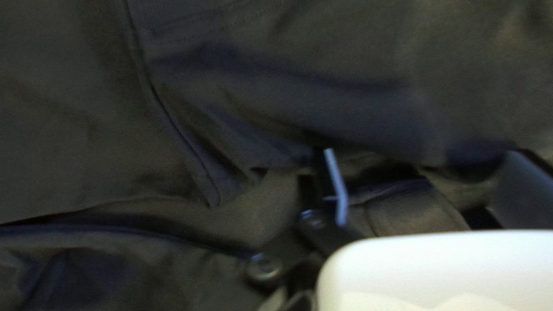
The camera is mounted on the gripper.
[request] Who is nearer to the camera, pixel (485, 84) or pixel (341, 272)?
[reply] pixel (341, 272)
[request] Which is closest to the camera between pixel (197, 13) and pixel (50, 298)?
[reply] pixel (197, 13)
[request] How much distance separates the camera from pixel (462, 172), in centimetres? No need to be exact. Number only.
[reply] 15
